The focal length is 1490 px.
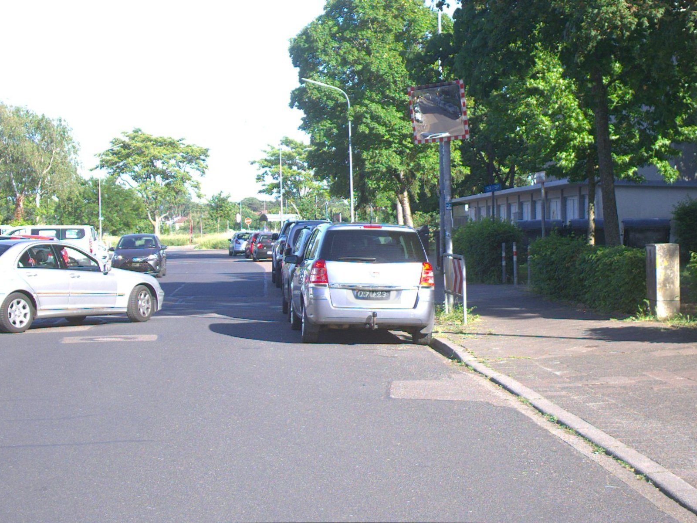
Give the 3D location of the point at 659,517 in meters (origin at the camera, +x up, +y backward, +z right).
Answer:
(-1.25, -7.36, 1.53)

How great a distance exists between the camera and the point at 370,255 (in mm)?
19116

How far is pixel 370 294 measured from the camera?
19131 millimetres

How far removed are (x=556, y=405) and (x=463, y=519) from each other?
16.2ft

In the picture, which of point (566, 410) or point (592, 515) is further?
point (566, 410)

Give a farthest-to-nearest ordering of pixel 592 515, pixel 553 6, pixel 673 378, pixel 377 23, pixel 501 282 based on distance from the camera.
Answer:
pixel 377 23
pixel 501 282
pixel 553 6
pixel 673 378
pixel 592 515

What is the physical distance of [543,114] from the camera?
3578 cm

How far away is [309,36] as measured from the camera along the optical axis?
254ft

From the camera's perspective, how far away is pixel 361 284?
19.1 m

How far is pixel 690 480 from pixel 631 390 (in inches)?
163

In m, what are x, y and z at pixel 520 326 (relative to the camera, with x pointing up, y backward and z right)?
(-0.83, -19.19, 2.21)

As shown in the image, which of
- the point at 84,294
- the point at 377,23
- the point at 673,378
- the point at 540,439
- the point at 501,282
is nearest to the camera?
the point at 540,439

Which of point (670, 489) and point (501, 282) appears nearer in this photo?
point (670, 489)

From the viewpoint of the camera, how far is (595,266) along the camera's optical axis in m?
24.8

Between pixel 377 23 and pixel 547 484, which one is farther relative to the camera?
pixel 377 23

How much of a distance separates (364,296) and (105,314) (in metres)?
6.13

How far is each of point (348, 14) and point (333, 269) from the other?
5843cm

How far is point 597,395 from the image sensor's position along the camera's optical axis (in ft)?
40.8

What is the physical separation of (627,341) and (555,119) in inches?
796

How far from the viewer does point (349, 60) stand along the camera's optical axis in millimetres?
76810

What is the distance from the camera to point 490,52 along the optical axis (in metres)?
27.7

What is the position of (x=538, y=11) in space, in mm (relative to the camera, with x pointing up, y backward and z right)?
(4266, -25633, 3262)

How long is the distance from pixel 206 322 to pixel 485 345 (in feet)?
17.0
